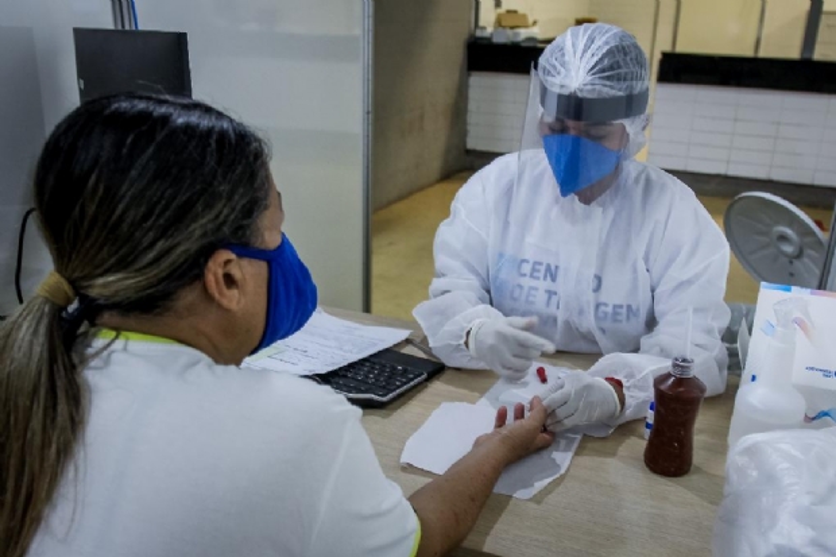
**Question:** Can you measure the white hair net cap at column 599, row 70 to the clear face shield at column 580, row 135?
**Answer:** 0.12 m

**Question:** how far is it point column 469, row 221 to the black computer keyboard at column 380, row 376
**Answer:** 0.45 m

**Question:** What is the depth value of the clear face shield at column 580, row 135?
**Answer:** 2.00 m

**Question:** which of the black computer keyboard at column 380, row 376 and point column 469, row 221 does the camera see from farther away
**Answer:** point column 469, row 221

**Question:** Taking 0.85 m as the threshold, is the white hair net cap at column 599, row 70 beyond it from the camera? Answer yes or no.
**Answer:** yes

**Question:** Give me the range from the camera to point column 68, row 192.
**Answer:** 1.27 m

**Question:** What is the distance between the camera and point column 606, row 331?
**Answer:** 2.05 m

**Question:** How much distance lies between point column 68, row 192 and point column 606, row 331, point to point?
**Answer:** 1.10 m

